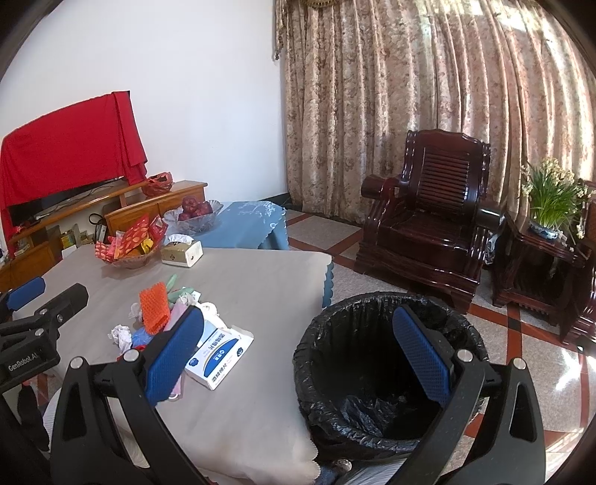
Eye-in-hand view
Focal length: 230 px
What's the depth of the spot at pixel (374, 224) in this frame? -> Somewhere near 1.30 metres.
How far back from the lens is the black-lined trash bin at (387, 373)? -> It's roughly 0.46 metres from the lens.
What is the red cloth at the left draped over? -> The red cloth is draped over a dark flat screen that looks like a TV.
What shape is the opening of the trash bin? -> Round
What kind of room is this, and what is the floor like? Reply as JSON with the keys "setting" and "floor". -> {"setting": "living room", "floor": "speckled tiles with reddish-brown bands"}
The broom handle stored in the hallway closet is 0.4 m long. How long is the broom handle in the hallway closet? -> 0.4 m
